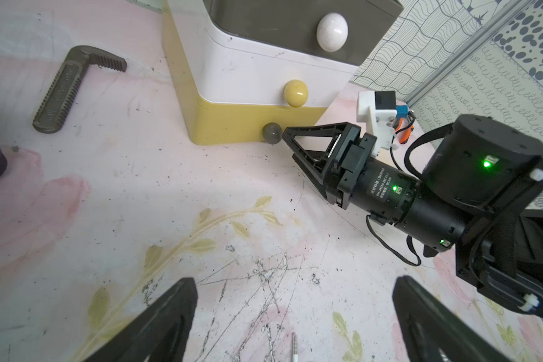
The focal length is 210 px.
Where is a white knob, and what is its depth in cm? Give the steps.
Position in the image: (333, 30)
Opposite edges: (316, 32), (347, 32)
Apparent size = 347 - 316 = 31 px
Physical size ≈ 2.8 cm
Depth = focal length × physical size / apparent size = 210 × 2.8 / 31 = 19.0 cm
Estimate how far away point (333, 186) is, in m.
0.232
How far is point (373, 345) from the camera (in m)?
0.256
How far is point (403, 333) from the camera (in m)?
0.090
